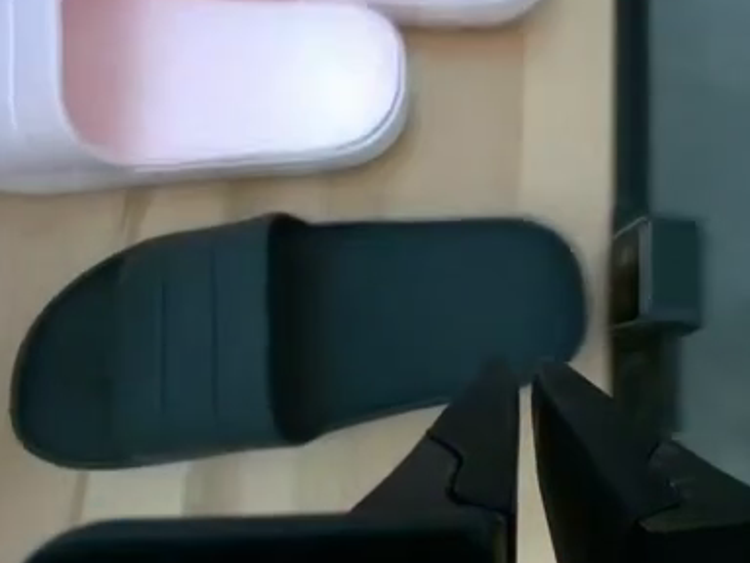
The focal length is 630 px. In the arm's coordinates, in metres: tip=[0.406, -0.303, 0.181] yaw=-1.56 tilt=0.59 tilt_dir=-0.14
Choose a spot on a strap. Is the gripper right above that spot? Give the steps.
Strap: at (194, 366)
Going straight down, the gripper lands at: (452, 401)
Offset right in the picture ≈ -0.097 m
Offset up in the picture ≈ 0.011 m
Picture right, in the arm's axes = (cos(yaw), sin(yaw)) = (cos(-1.56), sin(-1.56)) = (0.011, -1.000)
Picture up, in the arm's axes = (-sin(yaw), cos(yaw)) = (1.000, 0.011)
Move = offset right × picture right + offset up × picture up = -0.097 × (0.011, -1.000) + 0.011 × (1.000, 0.011) = (0.010, 0.097) m
New position = tip + move = (0.406, -0.303) + (0.010, 0.097) = (0.416, -0.206) m
Length of the move = √(0.010² + 0.097²) = 0.098 m
Lined up (within 0.02 m)? 0.098 ≥ 0.02, so no
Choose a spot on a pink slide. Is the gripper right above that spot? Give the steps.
Pink slide: at (51, 77)
Going straight down, the gripper lands at: (452, 401)
Offset right in the picture ≈ -0.163 m
Offset up in the picture ≈ 0.124 m
Picture right, in the arm's axes = (cos(yaw), sin(yaw)) = (cos(-1.56), sin(-1.56)) = (0.011, -1.000)
Picture up, in the arm's axes = (-sin(yaw), cos(yaw)) = (1.000, 0.011)
Move = offset right × picture right + offset up × picture up = -0.163 × (0.011, -1.000) + 0.124 × (1.000, 0.011) = (0.122, 0.164) m
New position = tip + move = (0.406, -0.303) + (0.122, 0.164) = (0.528, -0.139) m
Length of the move = √(0.122² + 0.164²) = 0.204 m
Lined up (within 0.02 m)? 0.204 ≥ 0.02, so no
